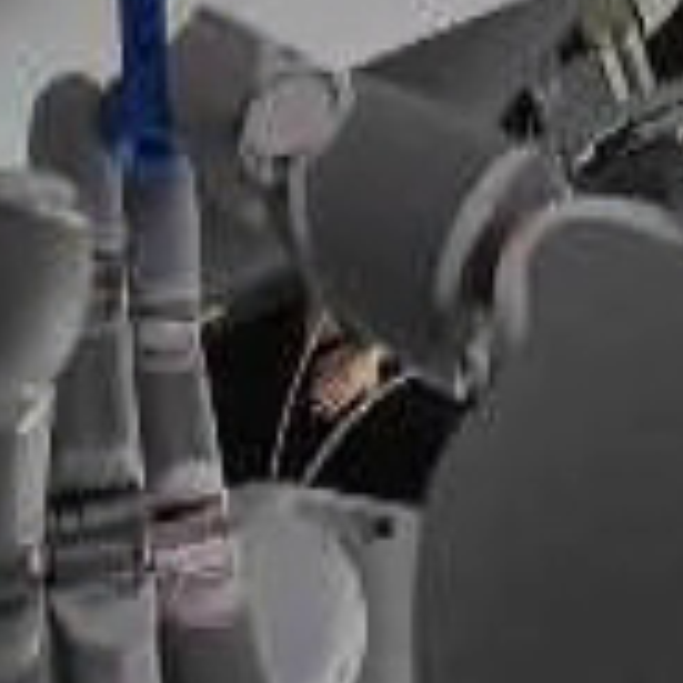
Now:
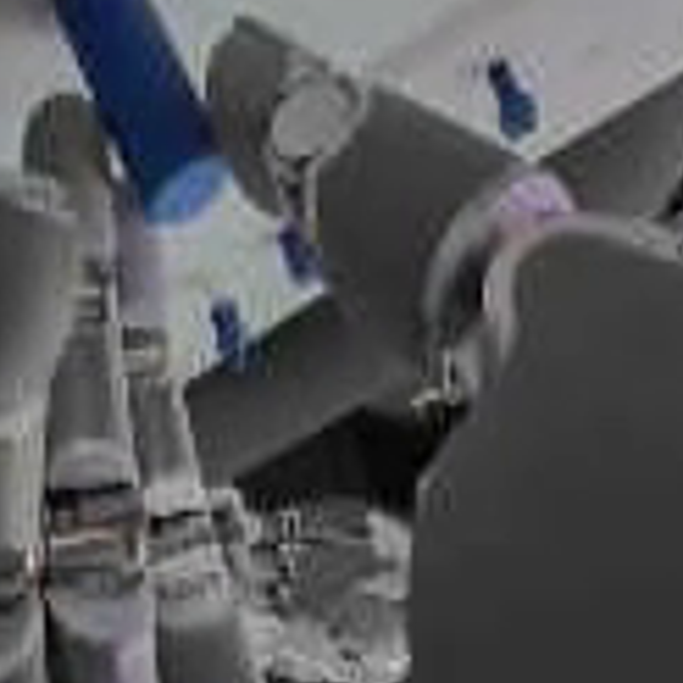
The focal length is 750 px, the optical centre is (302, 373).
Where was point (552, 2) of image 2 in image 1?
out of view
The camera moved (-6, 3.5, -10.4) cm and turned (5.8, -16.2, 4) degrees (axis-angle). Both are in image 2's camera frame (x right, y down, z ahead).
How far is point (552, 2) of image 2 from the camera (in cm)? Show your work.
Match in image 1: out of view, so can't triangulate
Depth ≈ 20.8 cm
